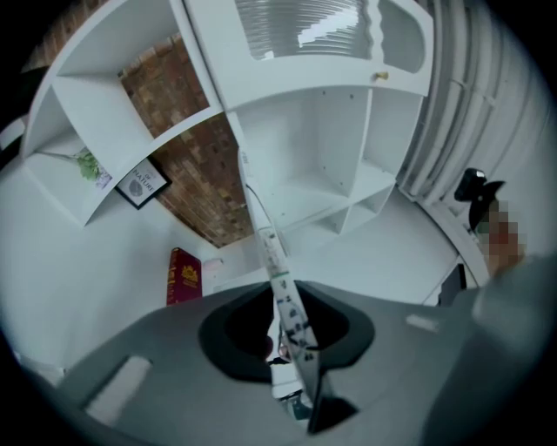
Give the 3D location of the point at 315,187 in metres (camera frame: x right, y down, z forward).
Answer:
(0.156, -0.143, 0.562)

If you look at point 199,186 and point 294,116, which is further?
point 199,186

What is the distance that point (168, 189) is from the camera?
48.7 centimetres

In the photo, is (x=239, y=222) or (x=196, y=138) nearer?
(x=196, y=138)

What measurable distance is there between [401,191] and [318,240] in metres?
1.099

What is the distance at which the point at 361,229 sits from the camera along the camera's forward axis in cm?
81.0

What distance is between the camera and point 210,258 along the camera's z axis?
30.30 inches

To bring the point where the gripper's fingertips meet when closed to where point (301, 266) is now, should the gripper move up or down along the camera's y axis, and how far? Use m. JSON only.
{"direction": "down", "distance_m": 0.207}

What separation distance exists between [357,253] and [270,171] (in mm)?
691

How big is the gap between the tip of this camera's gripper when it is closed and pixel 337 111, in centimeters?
48.5

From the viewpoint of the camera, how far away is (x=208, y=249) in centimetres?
77.3

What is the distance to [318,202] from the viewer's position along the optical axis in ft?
1.695

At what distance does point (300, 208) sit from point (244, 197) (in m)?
0.337

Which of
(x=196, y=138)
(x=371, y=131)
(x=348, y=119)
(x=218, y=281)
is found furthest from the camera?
(x=218, y=281)

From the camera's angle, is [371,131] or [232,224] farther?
[232,224]

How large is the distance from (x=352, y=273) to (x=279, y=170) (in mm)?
668

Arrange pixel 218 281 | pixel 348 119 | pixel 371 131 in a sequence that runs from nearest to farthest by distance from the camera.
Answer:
pixel 348 119 → pixel 371 131 → pixel 218 281

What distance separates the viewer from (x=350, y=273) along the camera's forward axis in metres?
0.655

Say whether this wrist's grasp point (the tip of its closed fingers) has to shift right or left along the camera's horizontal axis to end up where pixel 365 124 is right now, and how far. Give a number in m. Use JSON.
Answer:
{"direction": "right", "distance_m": 0.218}

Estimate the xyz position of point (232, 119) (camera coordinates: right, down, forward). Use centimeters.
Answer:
(-8.1, -17.0, 18.4)

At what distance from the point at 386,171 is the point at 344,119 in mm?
422

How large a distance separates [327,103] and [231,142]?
15.15 inches

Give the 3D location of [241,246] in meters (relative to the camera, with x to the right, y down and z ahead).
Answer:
(-0.252, 0.176, 0.825)

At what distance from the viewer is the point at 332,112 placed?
34.7cm

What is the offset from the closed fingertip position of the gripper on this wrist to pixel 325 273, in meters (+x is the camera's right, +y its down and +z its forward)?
(0.233, 0.238, 0.547)

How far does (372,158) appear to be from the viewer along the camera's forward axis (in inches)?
23.49

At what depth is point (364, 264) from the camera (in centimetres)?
69.0
